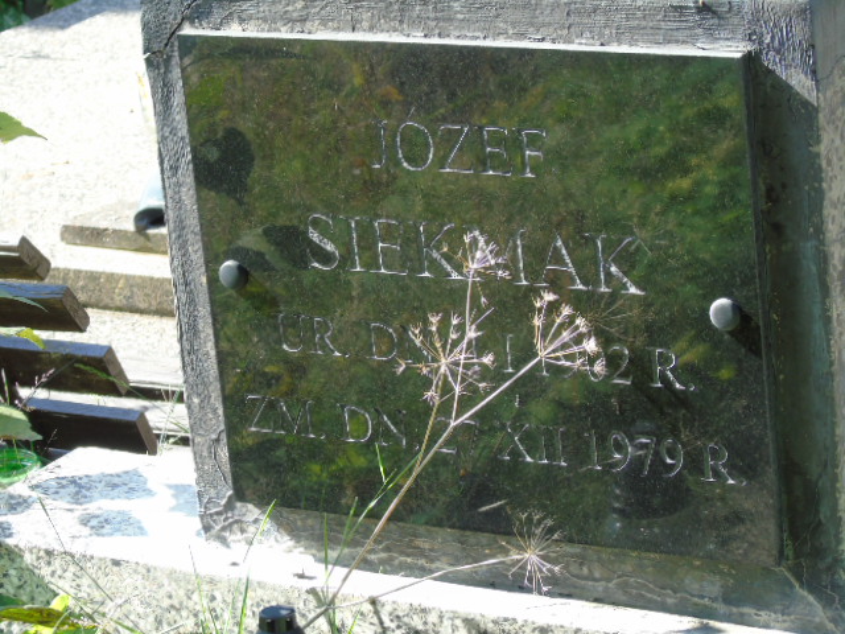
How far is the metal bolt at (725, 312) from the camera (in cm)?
259.9
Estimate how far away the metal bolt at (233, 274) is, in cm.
282.5
